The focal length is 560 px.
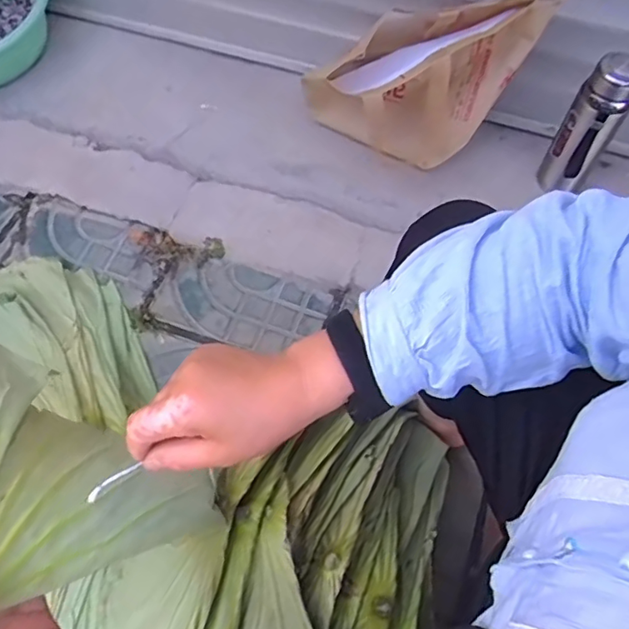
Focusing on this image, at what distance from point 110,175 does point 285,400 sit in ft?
2.75

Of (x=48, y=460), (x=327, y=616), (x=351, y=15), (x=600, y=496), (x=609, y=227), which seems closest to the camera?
(x=600, y=496)

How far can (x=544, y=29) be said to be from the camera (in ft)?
2.60

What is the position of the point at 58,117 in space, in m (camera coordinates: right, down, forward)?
(-0.482, -0.372, 1.058)

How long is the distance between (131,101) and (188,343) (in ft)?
1.58

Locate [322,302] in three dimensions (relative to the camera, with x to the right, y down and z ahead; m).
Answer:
(0.014, -0.020, 0.943)

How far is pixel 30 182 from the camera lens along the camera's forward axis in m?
1.08

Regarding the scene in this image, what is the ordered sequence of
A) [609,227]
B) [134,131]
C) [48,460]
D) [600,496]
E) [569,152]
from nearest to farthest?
1. [600,496]
2. [609,227]
3. [48,460]
4. [569,152]
5. [134,131]

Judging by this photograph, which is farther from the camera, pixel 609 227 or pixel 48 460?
pixel 48 460

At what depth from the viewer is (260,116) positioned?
1.04m

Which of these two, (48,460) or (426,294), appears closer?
(426,294)

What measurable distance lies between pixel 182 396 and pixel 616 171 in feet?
2.88

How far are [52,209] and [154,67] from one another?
32.7 centimetres

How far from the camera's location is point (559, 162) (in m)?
0.84

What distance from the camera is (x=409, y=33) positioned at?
90.9 cm

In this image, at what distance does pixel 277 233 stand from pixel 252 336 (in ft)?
0.65

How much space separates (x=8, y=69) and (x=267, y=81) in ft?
1.73

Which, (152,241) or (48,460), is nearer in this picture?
(48,460)

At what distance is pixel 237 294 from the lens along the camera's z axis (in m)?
0.95

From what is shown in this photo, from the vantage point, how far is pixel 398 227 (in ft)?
3.05

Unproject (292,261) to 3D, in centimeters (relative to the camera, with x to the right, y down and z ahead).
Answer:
(-3.9, -9.6, 101.1)

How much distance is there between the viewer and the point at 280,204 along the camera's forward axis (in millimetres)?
966

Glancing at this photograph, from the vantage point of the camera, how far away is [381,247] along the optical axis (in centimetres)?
92.3
